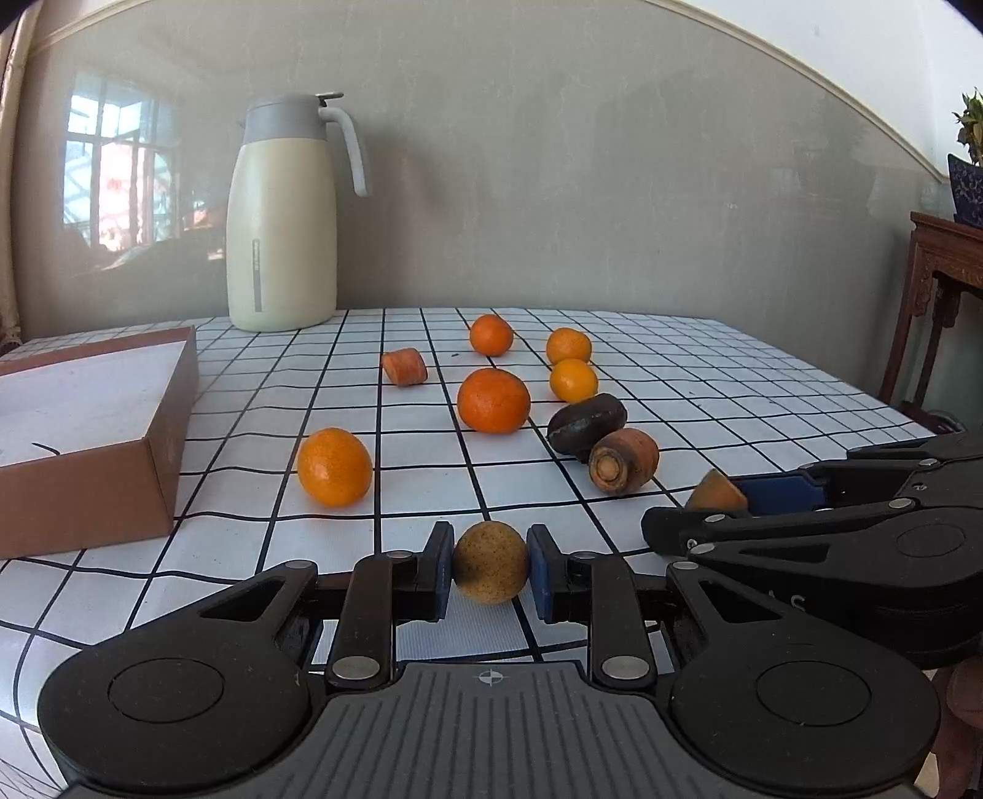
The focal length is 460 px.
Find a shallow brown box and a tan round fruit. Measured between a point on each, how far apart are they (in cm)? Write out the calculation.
Shallow brown box: at (107, 492), depth ≈ 13.9 cm
Tan round fruit: at (489, 553), depth ≈ 13.2 cm
Gap in the image plane ≈ 15.8 cm
Depth gap = 13.9 − 13.2 = 0.7 cm
Total distance = √(gap in the image plane² + depth gap²) = √(15.8² + 0.7²) = 15.8 cm
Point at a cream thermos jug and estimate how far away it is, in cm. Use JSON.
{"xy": [281, 228], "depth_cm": 42.3}
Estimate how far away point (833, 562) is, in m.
0.076
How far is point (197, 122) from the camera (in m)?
0.444
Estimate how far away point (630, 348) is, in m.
0.484
